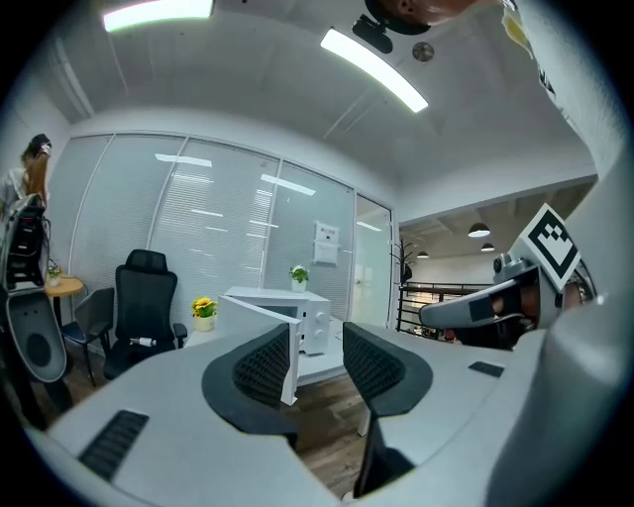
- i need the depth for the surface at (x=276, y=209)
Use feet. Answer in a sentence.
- Relative to the camera, the surface at (x=276, y=209) sits at a depth of 5.1 ft.
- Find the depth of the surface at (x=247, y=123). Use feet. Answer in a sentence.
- The range from the camera to the surface at (x=247, y=123) is 4.7 ft.
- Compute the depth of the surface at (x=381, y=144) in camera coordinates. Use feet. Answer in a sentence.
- In camera coordinates, the surface at (x=381, y=144) has a depth of 8.3 ft.
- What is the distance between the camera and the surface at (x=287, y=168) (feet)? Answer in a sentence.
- The range from the camera to the surface at (x=287, y=168) is 5.5 ft.
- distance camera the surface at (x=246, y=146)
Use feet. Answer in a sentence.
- The distance from the camera to the surface at (x=246, y=146) is 4.6 ft.
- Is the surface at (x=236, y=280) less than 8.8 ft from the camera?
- Yes.
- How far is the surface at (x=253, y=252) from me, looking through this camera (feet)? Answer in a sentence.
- The surface at (x=253, y=252) sits 4.6 ft from the camera.
